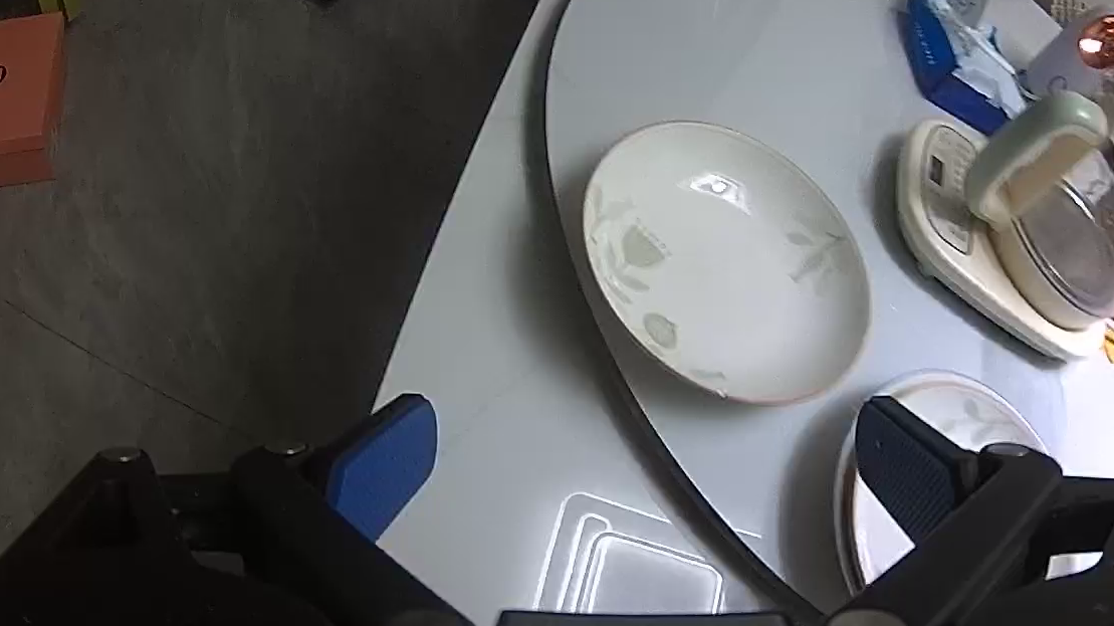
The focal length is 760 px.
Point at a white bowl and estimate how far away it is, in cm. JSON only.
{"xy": [718, 250], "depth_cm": 46.3}
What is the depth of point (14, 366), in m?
0.84
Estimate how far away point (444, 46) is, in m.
1.53
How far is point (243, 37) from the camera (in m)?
1.33
